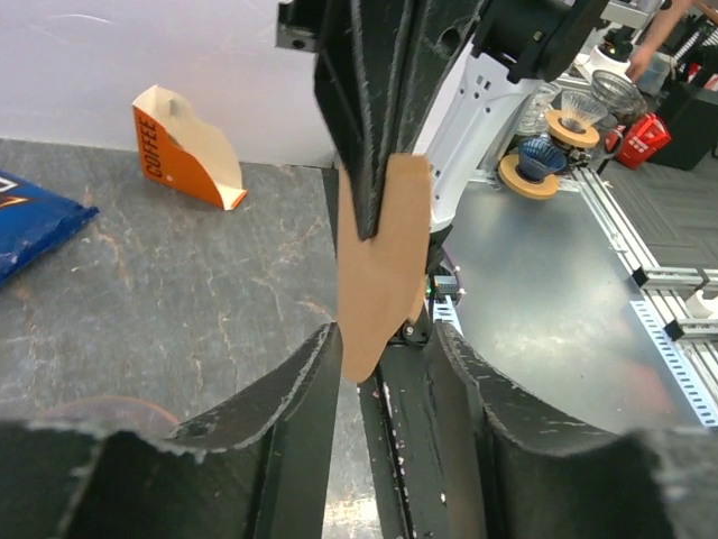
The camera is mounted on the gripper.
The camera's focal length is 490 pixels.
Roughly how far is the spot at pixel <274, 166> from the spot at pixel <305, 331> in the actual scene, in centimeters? 31.9
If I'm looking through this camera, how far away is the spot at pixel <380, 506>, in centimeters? 50.0
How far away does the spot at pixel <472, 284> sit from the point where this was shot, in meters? 0.731
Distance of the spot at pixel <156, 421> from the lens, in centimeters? 50.6
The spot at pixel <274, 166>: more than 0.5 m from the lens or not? yep
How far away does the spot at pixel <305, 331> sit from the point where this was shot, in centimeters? 61.4
